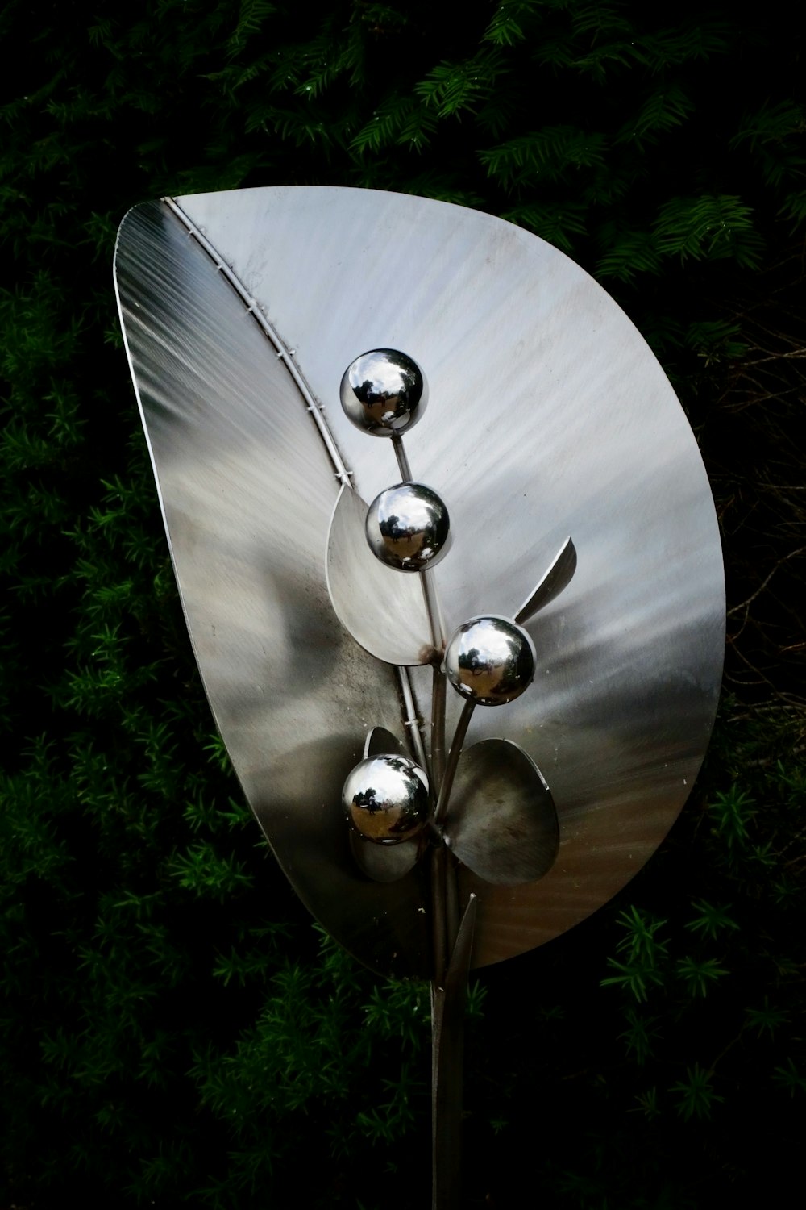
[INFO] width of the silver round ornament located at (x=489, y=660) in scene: 0.06 meters
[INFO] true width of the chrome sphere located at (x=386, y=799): 0.06 meters
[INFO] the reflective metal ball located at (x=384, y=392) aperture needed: 0.06 meters
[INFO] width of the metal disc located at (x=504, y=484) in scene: 0.43 meters
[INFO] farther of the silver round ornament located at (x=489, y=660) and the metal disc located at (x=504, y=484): the metal disc
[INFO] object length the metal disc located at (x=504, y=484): 0.63 meters
